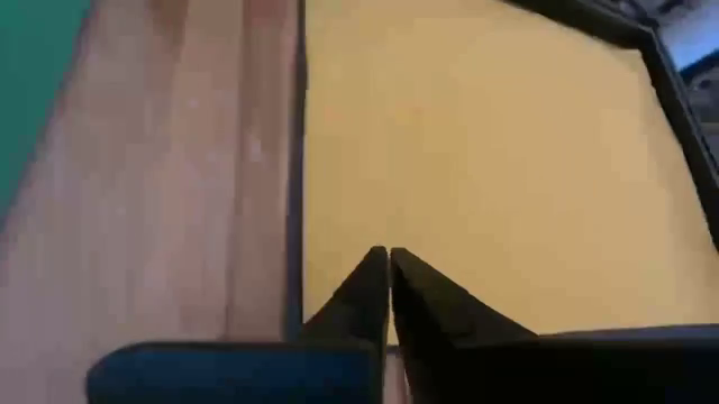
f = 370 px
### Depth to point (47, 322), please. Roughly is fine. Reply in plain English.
The picture puts point (47, 322) at a depth of 11 cm.

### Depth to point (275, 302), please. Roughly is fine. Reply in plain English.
The picture puts point (275, 302) at a depth of 14 cm.

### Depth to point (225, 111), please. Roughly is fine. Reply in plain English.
The picture puts point (225, 111) at a depth of 15 cm.

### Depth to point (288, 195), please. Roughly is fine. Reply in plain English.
The picture puts point (288, 195) at a depth of 15 cm.

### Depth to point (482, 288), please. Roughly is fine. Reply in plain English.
The picture puts point (482, 288) at a depth of 18 cm.

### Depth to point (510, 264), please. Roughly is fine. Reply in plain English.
The picture puts point (510, 264) at a depth of 20 cm.

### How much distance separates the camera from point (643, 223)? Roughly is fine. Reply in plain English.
The depth of point (643, 223) is 25 cm.

